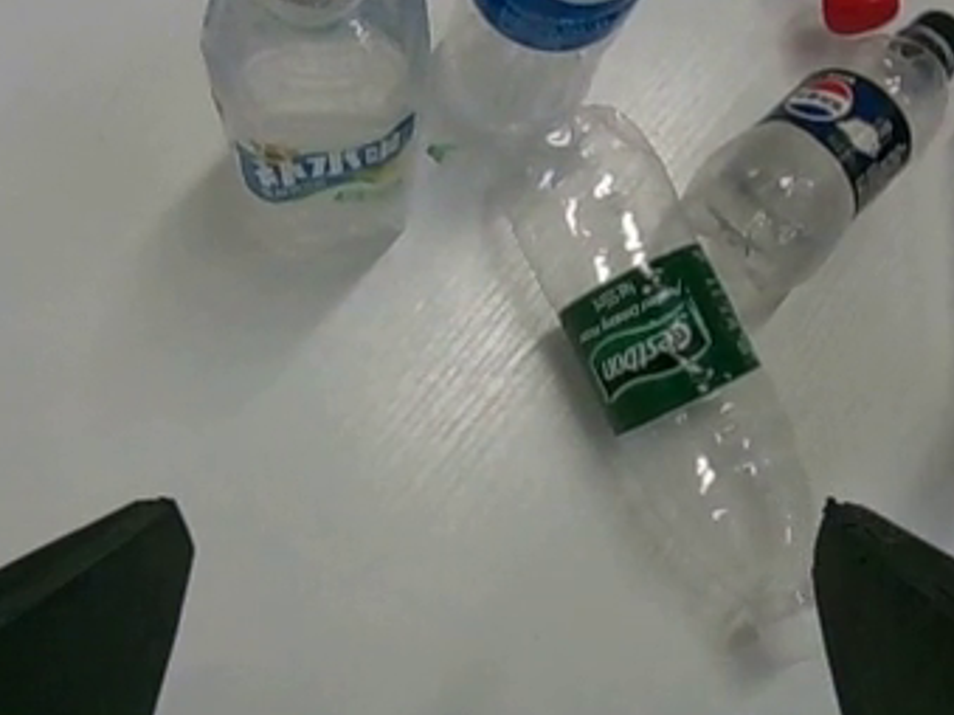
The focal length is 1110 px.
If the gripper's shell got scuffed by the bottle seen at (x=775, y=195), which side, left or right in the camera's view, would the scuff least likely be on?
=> Left
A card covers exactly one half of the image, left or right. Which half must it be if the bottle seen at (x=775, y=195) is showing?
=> Left
